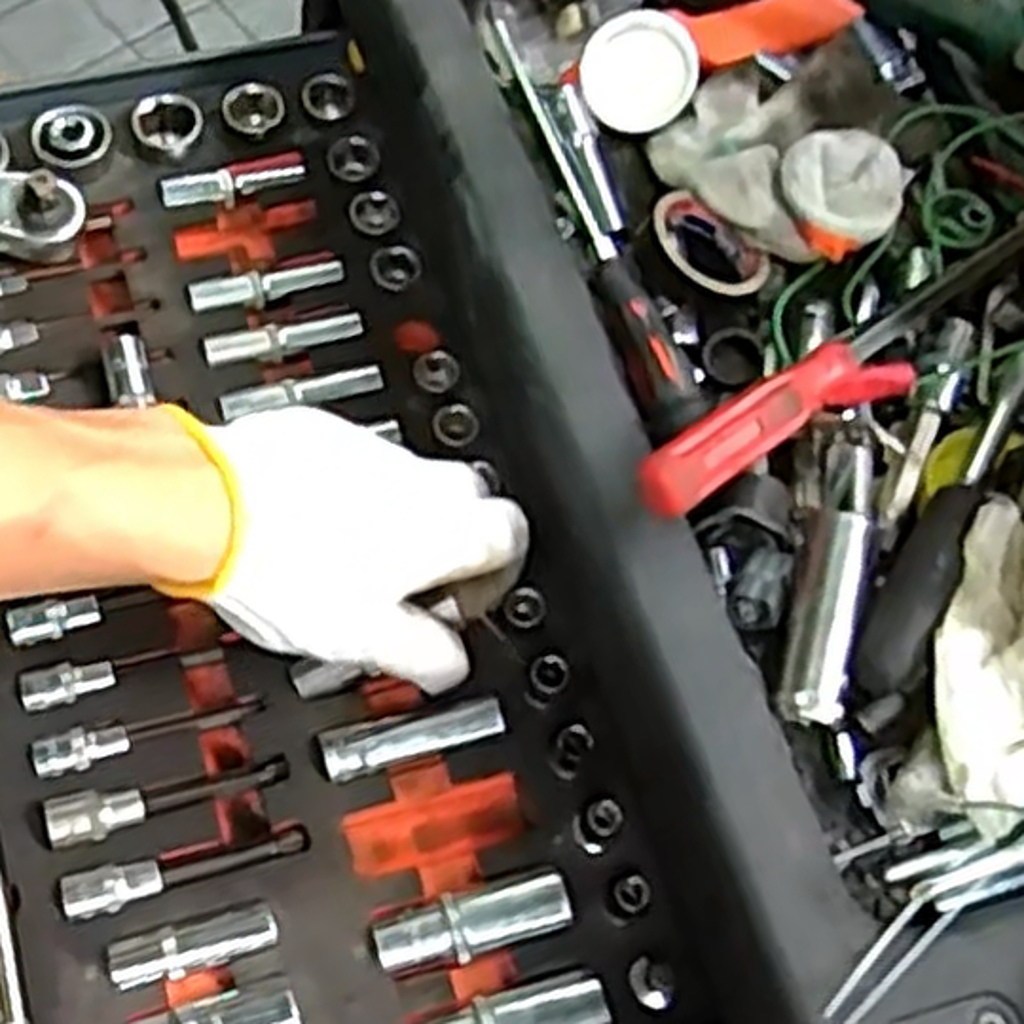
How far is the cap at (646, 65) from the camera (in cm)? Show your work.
Edges: (639, 9), (639, 136)
Actual size ≈ 5.6 cm
Size in the image = 136 - 9 = 127 px
Focal length ≈ 1310 px
Depth = focal length · actual size / size in the image = 1310 · 5.6 / 127 = 57.8 cm
